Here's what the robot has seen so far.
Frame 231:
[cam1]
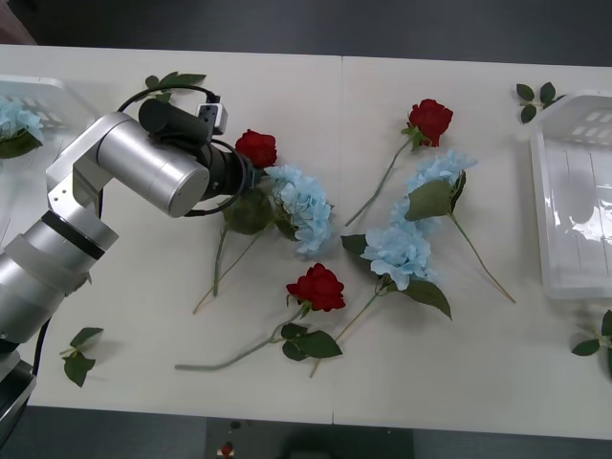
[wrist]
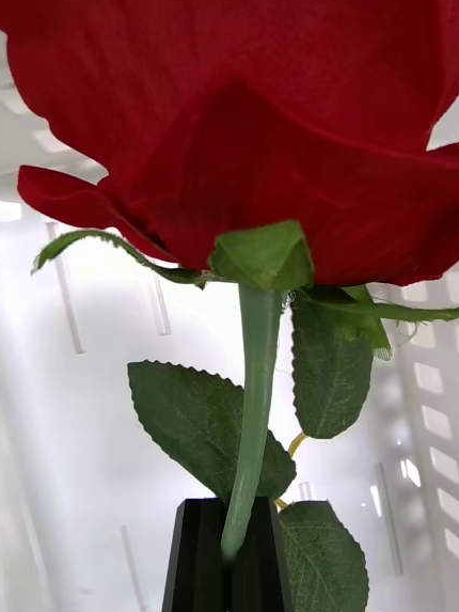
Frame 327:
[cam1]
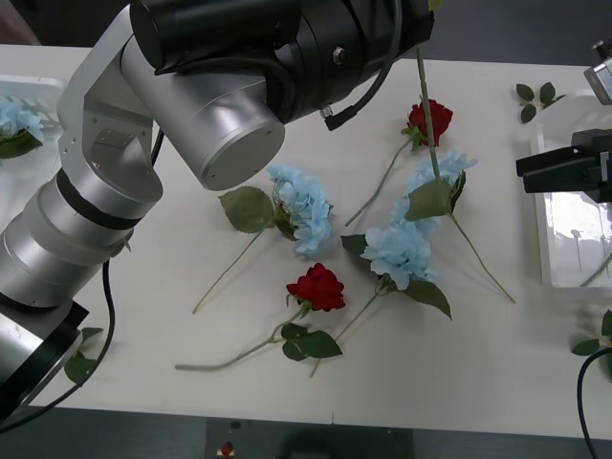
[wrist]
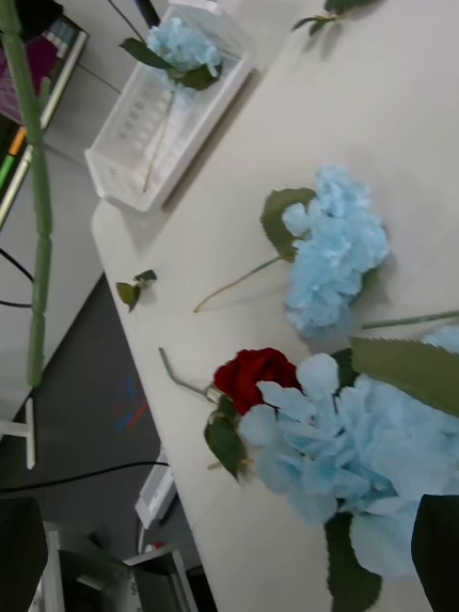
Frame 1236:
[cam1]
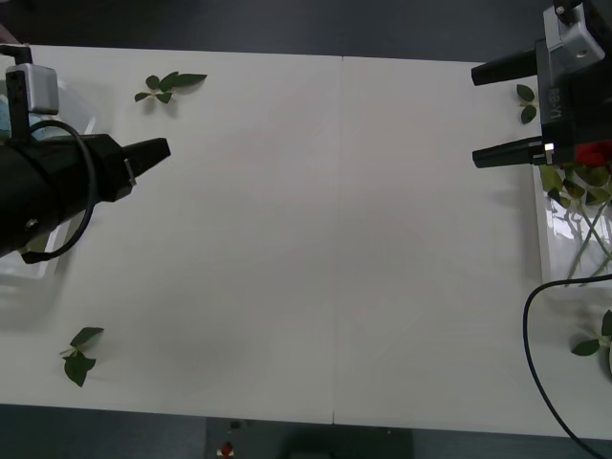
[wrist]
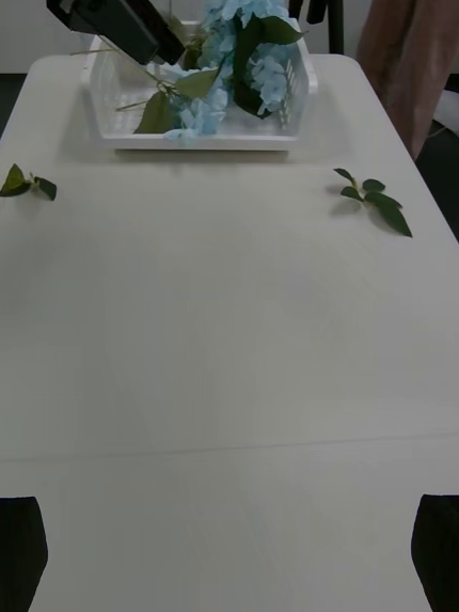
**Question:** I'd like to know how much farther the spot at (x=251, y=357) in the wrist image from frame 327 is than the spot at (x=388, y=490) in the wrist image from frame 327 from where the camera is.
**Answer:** ~0.133 m

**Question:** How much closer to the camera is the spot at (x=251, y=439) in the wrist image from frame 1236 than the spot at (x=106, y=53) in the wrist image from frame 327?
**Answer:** 1.641 m

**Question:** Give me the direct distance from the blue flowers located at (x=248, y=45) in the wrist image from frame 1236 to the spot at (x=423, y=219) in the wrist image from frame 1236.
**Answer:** ~0.398 m

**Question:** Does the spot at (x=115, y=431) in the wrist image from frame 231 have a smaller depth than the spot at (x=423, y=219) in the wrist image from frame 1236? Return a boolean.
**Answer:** true

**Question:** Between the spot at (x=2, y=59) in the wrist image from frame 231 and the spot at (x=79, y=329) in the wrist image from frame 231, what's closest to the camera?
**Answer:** the spot at (x=2, y=59) in the wrist image from frame 231

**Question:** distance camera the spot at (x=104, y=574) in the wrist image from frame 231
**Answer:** ~0.240 m

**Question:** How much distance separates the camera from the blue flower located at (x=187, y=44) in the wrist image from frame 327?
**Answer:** ~0.736 m

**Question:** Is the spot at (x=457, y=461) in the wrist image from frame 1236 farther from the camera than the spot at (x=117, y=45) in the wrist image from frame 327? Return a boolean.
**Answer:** false

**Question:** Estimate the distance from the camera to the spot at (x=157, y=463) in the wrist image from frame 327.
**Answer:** ~1.724 m

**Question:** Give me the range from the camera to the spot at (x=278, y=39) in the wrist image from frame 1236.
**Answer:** ~0.688 m

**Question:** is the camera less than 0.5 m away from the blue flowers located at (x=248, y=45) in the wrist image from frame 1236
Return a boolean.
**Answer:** false

